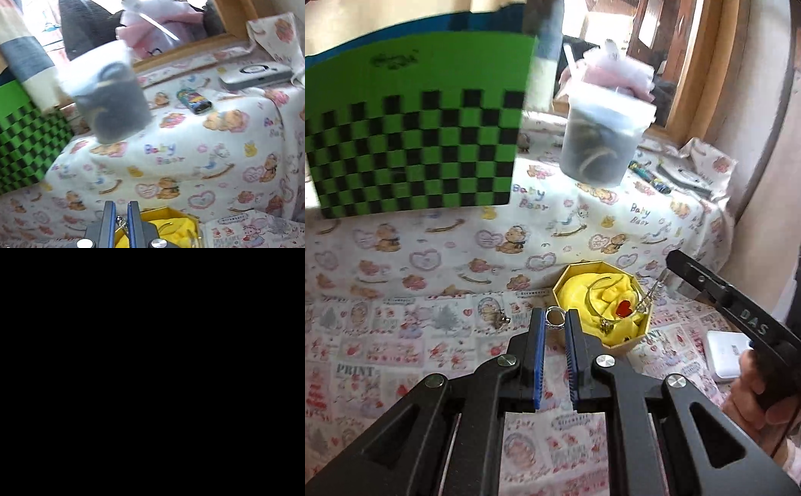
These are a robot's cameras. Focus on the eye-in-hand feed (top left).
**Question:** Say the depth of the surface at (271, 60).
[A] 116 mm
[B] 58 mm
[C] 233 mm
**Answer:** [C] 233 mm

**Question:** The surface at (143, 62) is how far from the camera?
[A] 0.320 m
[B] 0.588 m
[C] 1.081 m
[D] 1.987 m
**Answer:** [A] 0.320 m

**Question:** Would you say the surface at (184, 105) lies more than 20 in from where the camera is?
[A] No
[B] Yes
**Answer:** [A] No

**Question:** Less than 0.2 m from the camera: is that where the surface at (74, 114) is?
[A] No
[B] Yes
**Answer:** [A] No

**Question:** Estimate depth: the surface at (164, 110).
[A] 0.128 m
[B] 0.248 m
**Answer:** [B] 0.248 m

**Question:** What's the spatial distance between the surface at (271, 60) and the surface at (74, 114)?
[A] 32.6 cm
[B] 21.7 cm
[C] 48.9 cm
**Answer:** [A] 32.6 cm

